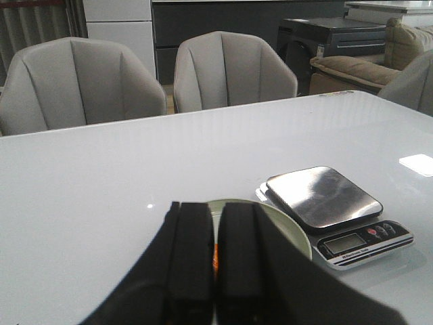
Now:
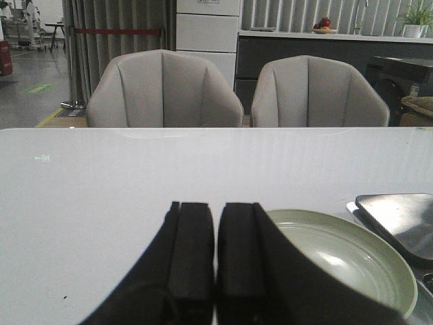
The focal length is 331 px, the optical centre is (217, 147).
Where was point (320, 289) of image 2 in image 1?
on the gripper
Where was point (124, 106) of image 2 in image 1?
[38, 103]
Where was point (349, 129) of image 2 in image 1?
[263, 104]
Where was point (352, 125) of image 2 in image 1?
[267, 95]
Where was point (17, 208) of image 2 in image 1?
out of view
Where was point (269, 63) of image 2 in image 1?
[185, 43]
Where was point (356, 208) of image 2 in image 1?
[267, 188]
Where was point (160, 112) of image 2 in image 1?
[78, 103]
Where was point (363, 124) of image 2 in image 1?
[276, 93]
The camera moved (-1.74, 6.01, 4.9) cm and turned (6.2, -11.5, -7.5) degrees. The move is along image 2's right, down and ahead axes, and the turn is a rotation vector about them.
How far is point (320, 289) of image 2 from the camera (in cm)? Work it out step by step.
Same point in image 1: it moves with the camera, so can't triangulate
Depth ≈ 6.9 cm
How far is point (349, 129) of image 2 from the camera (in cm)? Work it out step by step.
Same point in image 1: (263, 104)
Lens distortion: small
Without the rotation = (263, 104) rotated by (-6.2, 11.5, 7.5) degrees = (336, 150)
Disparity in y = 150 - 129 = 21 px
Pixels from centre = 150 - 147 = 3 px
Depth = (focal length · move down - pixels from centre · move ahead) / disparity = (331 · 6.01 - 3 · 4.9) / 21 = (1989.31 - 14.7) / 21 = 1974.61 / 21 = 94.0 cm
